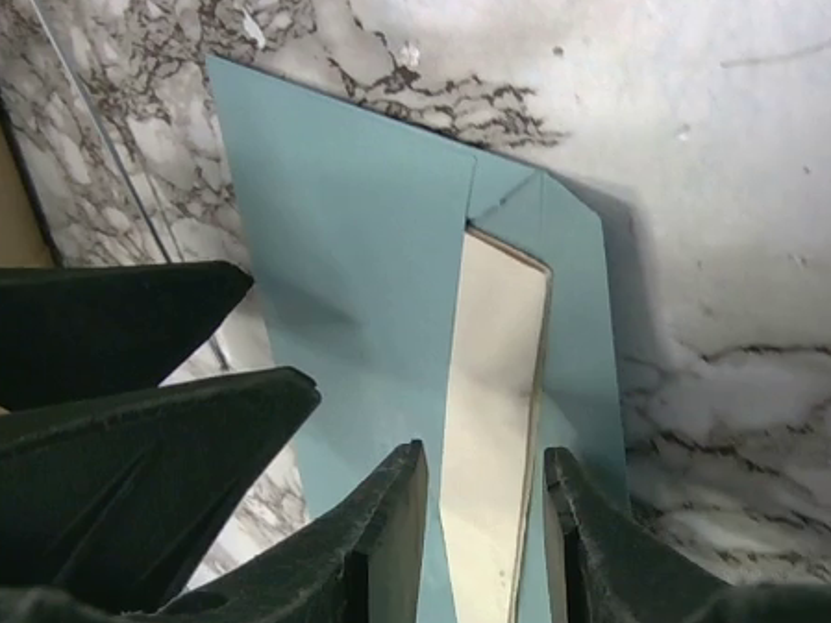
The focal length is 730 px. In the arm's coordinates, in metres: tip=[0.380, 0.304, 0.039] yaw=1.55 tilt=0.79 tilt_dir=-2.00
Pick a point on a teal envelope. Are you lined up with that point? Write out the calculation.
Teal envelope: at (359, 200)
Going straight down, the gripper lands at: (547, 416)
Error right in the picture ≈ -0.057 m
Error up in the picture ≈ 0.038 m
Picture right, in the arm's axes = (cos(yaw), sin(yaw)) = (cos(1.55), sin(1.55)) = (0.021, 1.000)
Picture up, in the arm's axes = (-sin(yaw), cos(yaw)) = (-1.000, 0.021)
Move = error right · picture right + error up · picture up = -0.057 · (0.021, 1.000) + 0.038 · (-1.000, 0.021) = (-0.039, -0.056) m
Goal = tip + move = (0.380, 0.304) + (-0.039, -0.056) = (0.341, 0.248) m
Distance to move = √((-0.039)² + (-0.056)²) = 0.068 m
Lined up (within 0.02 m)? 0.068 ≥ 0.02, so no
